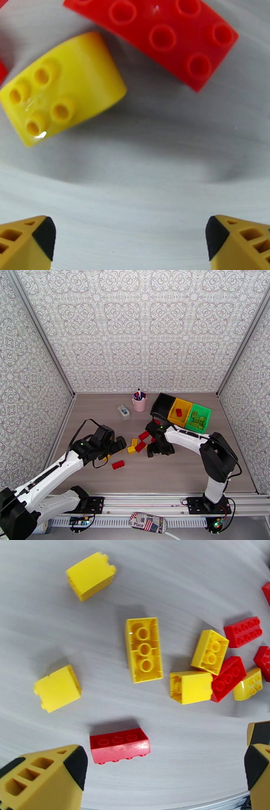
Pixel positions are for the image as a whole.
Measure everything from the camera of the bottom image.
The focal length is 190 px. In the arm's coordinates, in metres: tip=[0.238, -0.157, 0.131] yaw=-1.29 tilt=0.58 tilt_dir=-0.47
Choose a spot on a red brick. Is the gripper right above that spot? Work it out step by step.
Red brick: pixel (119, 745)
Spot straight below the gripper: (116, 707)
Gap right in the image ≈ -0.005 m
Gap up in the image ≈ -0.033 m
Image right, in the arm's axes = (cos(yaw), sin(yaw)) = (cos(-1.29), sin(-1.29)) = (0.277, -0.961)
Image up, in the arm's axes = (-sin(yaw), cos(yaw)) = (0.961, 0.277)
Move = gap right × image right + gap up × image up = -0.005 × (0.277, -0.961) + (-0.033) × (0.961, 0.277) = (-0.033, -0.004) m
Target = tip + move = (0.238, -0.157) + (-0.033, -0.004) = (0.205, -0.161) m
Distance to move = √((-0.033)² + (-0.004)²) = 0.033 m
Lined up (within 0.02 m)? 0.033 ≥ 0.02, so no
